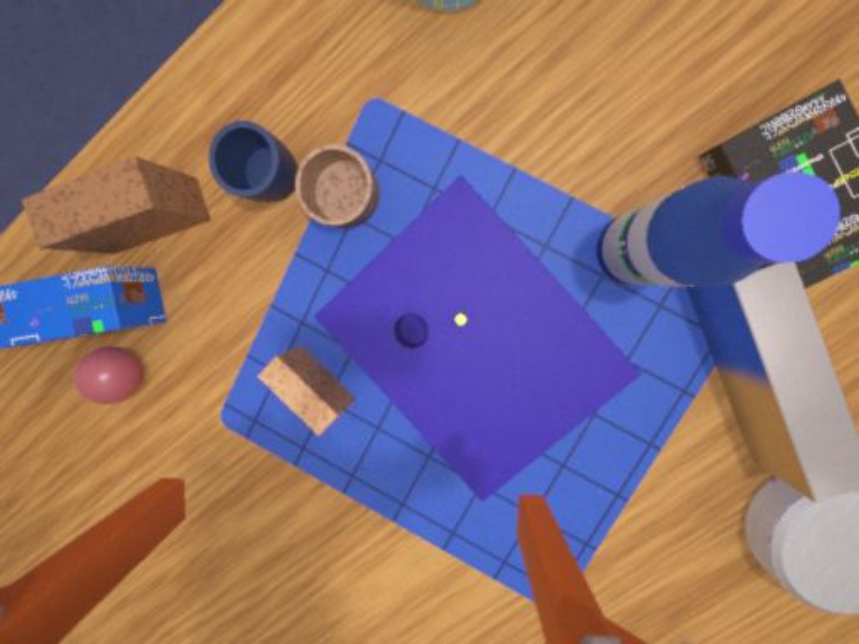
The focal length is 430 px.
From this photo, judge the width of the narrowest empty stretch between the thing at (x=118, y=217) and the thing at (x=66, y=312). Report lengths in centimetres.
about 1.6cm

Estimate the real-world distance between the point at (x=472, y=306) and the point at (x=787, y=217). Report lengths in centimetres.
about 13.7cm

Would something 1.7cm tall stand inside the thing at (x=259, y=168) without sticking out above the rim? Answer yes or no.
yes

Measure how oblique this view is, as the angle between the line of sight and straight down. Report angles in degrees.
about 9°

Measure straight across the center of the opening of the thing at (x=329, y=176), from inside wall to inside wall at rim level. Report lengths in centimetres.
about 4.5cm

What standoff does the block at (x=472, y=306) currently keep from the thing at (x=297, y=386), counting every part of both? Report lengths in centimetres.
about 4.2cm

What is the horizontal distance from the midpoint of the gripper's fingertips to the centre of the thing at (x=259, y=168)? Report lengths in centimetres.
about 18.3cm

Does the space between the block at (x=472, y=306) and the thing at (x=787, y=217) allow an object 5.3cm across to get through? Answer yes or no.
no

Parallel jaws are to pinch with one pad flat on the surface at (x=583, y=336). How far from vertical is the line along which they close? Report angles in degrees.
about 0°

